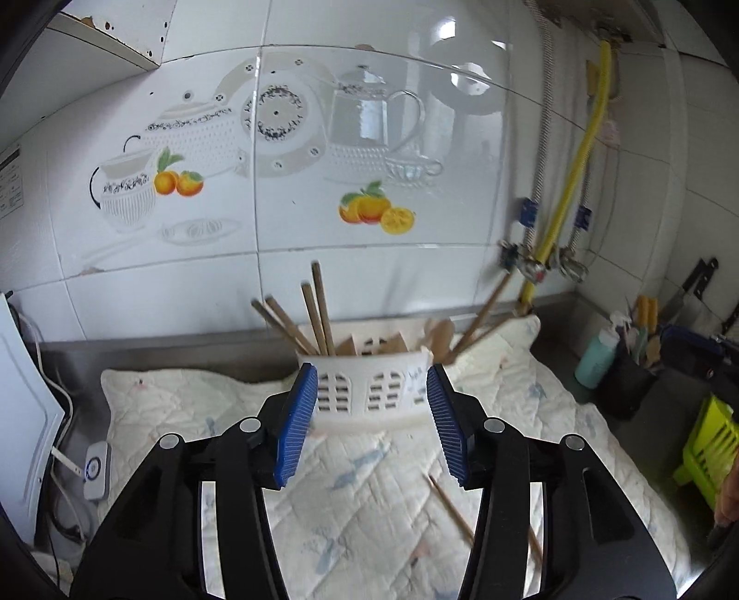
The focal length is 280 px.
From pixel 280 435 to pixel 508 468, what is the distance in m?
0.064

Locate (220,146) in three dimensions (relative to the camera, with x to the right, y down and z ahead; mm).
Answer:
(-166, -166, 246)

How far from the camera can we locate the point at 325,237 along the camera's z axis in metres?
0.338

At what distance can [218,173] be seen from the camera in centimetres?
26.1

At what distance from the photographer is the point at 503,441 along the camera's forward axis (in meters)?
0.067

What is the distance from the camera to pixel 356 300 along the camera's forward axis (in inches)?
15.50

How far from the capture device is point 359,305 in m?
0.400

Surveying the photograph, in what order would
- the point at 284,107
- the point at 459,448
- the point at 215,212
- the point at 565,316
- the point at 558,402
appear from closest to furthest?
the point at 459,448
the point at 284,107
the point at 215,212
the point at 558,402
the point at 565,316

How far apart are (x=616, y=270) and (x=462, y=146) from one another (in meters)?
0.440

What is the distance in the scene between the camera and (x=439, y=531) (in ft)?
0.761

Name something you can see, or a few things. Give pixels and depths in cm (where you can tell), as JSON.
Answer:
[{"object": "white slotted utensil holder", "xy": [370, 393], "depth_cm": 32.4}, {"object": "white appliance", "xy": [28, 393]}, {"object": "wooden spoon", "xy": [440, 336], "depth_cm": 37.2}, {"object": "green basket", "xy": [710, 443]}, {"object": "quilted cloth", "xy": [360, 490], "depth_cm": 28.2}]

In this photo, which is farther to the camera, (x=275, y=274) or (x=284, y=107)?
(x=275, y=274)

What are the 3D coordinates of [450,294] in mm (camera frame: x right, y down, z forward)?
(123, -6, 440)

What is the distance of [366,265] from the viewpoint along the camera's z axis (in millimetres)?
373

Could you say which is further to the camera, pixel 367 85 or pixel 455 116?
pixel 455 116

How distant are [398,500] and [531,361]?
1.285 ft

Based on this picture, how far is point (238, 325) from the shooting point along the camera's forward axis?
0.357 m

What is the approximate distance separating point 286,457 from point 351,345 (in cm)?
27.9
